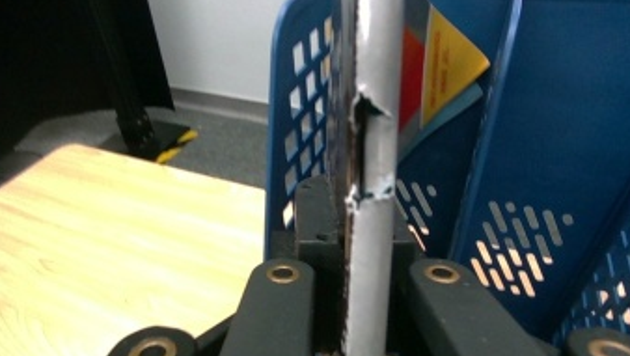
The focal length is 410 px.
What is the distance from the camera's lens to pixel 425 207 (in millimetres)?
285

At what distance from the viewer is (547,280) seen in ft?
0.939

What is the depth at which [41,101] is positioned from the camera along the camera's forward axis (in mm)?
1457

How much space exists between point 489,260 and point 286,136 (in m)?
0.193

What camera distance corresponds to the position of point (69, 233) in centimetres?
44.8

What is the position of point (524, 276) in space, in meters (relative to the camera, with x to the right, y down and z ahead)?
(0.150, 0.071, 0.293)

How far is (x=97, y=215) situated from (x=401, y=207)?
366mm

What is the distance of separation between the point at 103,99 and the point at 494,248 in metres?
1.742

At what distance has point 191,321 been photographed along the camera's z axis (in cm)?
35.7

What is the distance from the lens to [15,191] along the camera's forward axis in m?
0.513

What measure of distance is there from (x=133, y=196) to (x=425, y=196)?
0.371m

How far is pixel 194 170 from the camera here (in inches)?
58.66

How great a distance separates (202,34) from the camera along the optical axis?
1.647 meters

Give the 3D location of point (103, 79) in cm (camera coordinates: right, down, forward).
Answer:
(-80.5, -37.6, 151.0)

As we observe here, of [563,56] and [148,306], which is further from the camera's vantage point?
[148,306]

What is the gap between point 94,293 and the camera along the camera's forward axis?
384mm

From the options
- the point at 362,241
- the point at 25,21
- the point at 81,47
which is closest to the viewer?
the point at 362,241

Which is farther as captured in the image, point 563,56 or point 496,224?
point 496,224

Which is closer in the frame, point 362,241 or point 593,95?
point 362,241

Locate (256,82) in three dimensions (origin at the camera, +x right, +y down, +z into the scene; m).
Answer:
(-0.248, -0.398, 1.694)

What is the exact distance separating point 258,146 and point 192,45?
20.94 inches

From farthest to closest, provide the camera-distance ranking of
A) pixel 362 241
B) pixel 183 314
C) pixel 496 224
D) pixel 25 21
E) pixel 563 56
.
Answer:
1. pixel 25 21
2. pixel 183 314
3. pixel 496 224
4. pixel 563 56
5. pixel 362 241

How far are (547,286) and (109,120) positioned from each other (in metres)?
1.822
